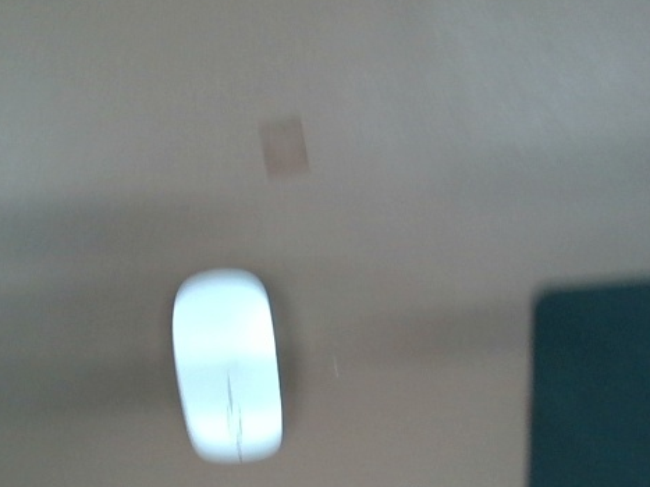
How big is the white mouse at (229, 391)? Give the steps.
Physical size ≈ 12.3 cm
Endpoints: (216, 271), (237, 460)
Size in pixels = √((237 - 216)² + (460 - 271)²) = 190 px
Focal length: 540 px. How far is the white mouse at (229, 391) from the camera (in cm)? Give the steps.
Depth = focal length · physical size / size in pixels = 540 · 12.3 / 190 = 35.0 cm
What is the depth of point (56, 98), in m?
0.293
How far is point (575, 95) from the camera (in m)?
0.298
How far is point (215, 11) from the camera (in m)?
0.283
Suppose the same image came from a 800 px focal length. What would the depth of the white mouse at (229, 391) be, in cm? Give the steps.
Depth = focal length · physical size / size in pixels = 800 · 12.3 / 190 = 51.8 cm
